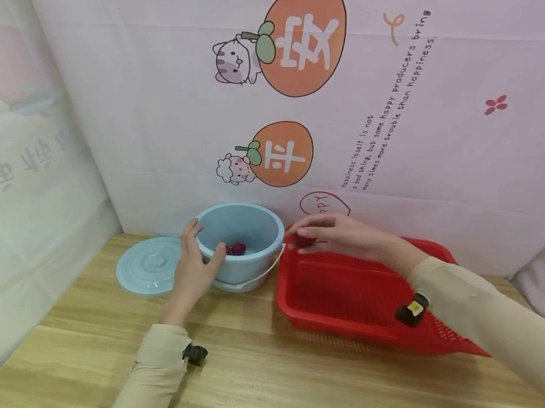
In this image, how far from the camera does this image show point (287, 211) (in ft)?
2.092

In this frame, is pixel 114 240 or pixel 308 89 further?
pixel 114 240

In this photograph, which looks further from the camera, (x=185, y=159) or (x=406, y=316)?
(x=185, y=159)

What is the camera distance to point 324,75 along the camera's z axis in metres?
0.440

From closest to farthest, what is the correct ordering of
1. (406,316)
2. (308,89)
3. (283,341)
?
(406,316) → (308,89) → (283,341)

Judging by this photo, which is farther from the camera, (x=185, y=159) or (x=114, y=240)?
(x=114, y=240)

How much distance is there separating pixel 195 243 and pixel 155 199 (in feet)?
0.737

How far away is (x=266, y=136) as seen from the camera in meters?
0.523

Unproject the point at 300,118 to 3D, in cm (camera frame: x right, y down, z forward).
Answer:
(4.8, -17.0, 49.2)

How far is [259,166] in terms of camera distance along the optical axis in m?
0.565

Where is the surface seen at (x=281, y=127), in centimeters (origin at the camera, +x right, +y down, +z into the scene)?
(1.5, -15.9, 50.8)

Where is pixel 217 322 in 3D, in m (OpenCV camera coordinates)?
(-0.110, 0.266, 0.534)

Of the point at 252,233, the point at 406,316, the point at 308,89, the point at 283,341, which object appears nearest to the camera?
the point at 406,316

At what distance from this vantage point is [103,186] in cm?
63.0

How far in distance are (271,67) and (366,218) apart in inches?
15.87

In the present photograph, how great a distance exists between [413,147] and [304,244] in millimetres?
278

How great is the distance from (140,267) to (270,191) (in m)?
0.372

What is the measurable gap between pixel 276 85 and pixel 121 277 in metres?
0.558

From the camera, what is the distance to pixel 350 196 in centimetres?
60.1

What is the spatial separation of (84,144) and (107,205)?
18.9cm

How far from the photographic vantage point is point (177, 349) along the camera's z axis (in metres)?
0.394

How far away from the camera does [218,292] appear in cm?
59.0

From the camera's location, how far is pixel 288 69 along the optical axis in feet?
1.446
